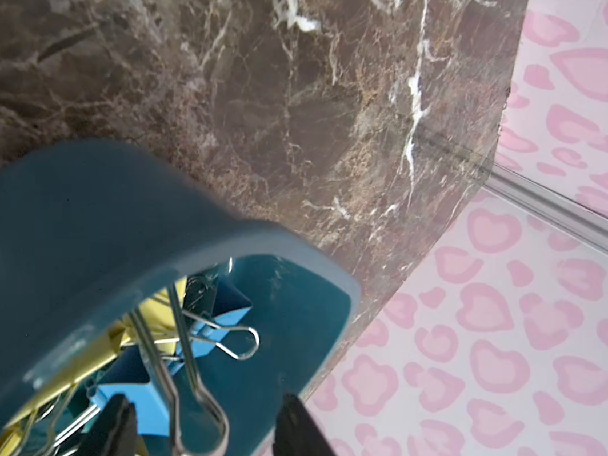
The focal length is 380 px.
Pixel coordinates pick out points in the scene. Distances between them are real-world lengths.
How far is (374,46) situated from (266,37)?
0.263ft

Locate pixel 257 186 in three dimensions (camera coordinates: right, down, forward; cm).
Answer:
(-2.4, -1.9, 18.9)

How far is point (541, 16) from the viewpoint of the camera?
369 mm

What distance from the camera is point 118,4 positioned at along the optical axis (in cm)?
8.9

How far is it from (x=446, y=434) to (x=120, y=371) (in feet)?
2.104

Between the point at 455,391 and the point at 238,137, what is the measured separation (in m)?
0.643

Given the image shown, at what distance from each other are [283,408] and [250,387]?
0.104m

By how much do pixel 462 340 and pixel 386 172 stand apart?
0.469 m

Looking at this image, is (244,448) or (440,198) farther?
(440,198)

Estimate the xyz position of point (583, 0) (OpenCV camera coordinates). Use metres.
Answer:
(0.201, -0.161, 0.338)

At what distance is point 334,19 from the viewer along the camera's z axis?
164mm

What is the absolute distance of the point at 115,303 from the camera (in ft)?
0.184

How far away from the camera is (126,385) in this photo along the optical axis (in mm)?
149

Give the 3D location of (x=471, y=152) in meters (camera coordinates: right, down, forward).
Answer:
(0.174, -0.080, 0.476)

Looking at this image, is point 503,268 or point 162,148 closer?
point 162,148

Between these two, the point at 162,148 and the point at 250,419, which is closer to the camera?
the point at 162,148

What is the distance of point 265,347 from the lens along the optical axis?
0.635ft

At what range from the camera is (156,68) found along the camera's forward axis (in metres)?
0.109

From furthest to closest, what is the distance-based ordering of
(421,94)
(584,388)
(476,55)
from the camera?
(584,388)
(476,55)
(421,94)

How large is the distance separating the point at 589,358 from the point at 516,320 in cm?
8.5

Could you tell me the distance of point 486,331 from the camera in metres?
0.693

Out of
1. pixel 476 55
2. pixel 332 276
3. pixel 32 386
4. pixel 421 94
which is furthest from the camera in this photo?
pixel 476 55

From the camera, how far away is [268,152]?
0.180m
